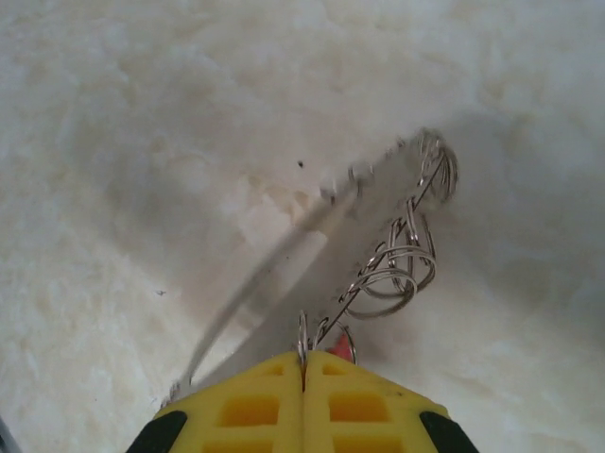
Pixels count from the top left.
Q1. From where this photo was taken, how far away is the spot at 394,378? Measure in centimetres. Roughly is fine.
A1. 18

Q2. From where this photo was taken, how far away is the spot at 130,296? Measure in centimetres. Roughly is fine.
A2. 27

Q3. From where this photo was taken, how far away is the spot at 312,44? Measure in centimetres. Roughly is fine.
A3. 24

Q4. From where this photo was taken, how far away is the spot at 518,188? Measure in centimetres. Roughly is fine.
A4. 18

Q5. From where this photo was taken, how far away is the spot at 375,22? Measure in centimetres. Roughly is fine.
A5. 22

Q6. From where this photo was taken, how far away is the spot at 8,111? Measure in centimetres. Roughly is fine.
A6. 38

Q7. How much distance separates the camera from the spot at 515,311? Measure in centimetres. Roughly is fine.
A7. 17

